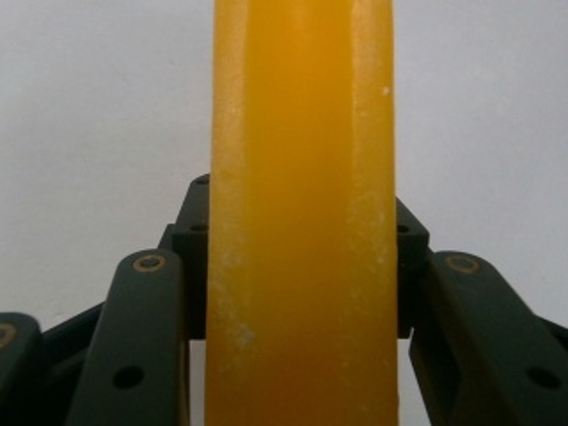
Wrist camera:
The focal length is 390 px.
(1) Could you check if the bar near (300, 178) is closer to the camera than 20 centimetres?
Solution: Yes
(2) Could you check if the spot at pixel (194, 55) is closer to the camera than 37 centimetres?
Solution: Yes
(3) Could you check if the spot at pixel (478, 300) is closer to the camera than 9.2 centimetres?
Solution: Yes
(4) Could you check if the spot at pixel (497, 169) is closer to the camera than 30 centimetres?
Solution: Yes
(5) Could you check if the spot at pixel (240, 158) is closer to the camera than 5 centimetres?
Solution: No
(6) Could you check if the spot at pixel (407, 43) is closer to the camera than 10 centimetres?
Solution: No
